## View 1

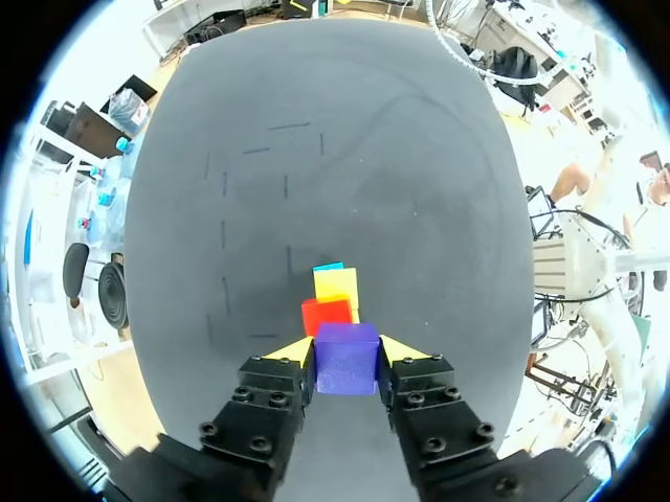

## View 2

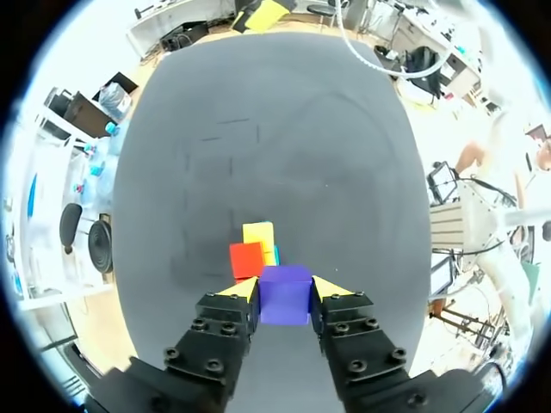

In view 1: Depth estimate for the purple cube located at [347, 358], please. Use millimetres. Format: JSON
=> {"result_mm": 92}
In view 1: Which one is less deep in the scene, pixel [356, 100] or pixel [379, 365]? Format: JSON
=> {"result": "pixel [379, 365]"}
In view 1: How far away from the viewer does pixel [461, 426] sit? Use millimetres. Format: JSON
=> {"result_mm": 45}
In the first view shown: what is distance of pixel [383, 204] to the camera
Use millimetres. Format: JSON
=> {"result_mm": 257}
